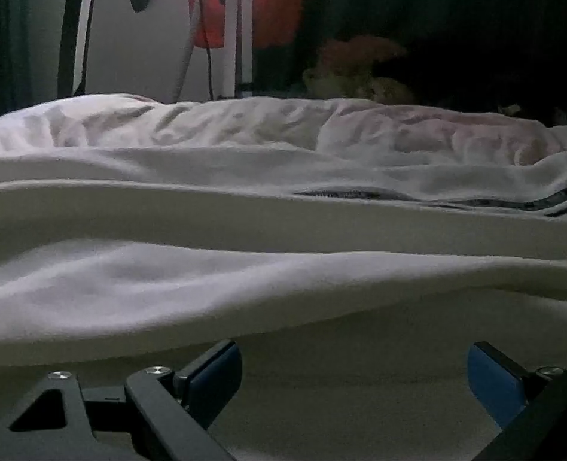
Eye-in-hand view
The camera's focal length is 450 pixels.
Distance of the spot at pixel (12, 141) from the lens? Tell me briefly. 17.7 inches from the camera.
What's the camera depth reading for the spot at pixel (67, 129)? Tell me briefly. 18.8 inches from the camera.
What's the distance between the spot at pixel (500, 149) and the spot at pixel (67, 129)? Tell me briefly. About 20.8 inches.
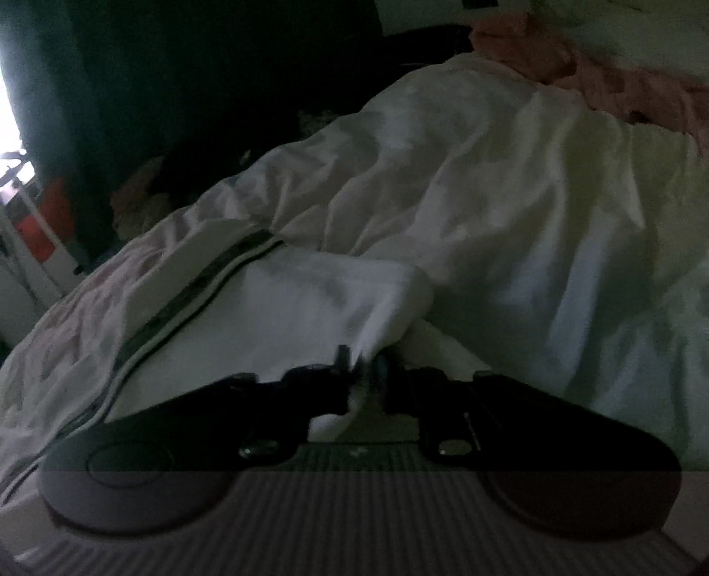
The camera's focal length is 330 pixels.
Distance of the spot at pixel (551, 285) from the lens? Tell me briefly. 6.8 inches from the camera.
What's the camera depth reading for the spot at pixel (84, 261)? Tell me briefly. 35.0 inches from the camera.
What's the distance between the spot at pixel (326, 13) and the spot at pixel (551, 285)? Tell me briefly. About 61.7 inches.
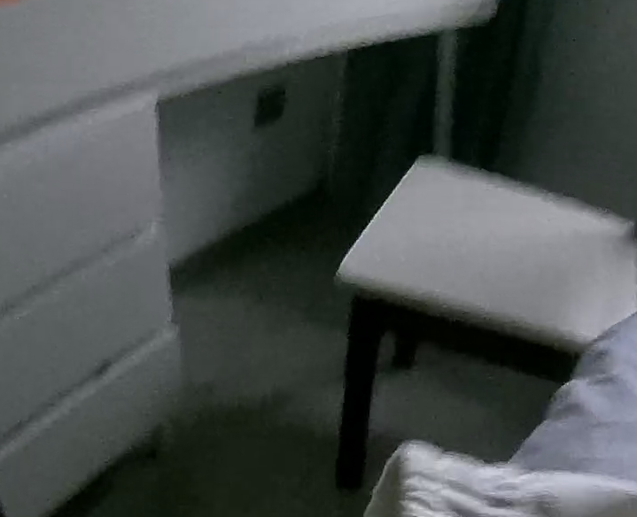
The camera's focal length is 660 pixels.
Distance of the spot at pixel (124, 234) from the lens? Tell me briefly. 34.7 inches from the camera.
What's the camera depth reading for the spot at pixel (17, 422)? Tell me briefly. 32.3 inches from the camera.
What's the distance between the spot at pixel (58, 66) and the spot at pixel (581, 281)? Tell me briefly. About 28.4 inches.
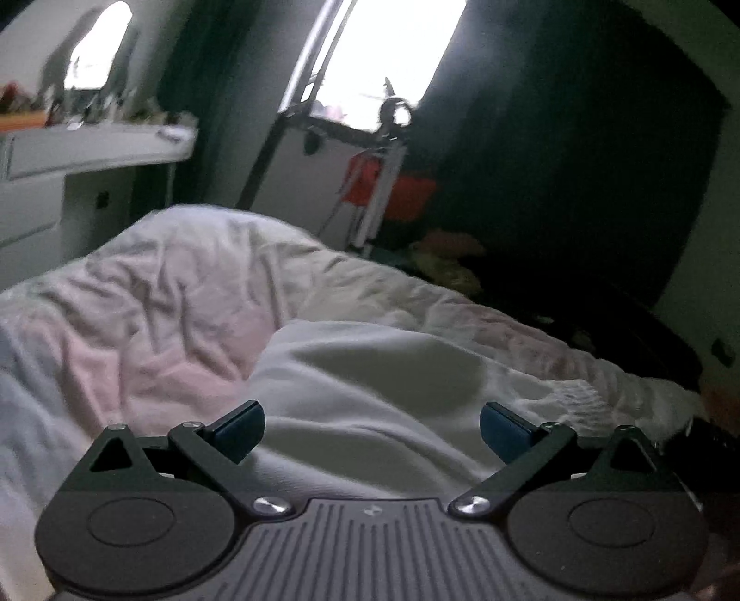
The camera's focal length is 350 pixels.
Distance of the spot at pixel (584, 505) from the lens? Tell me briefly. 2.1 inches from the camera.
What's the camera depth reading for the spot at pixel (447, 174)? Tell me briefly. 58.3 inches from the camera.
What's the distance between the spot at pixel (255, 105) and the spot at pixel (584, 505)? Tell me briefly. About 80.0 inches.
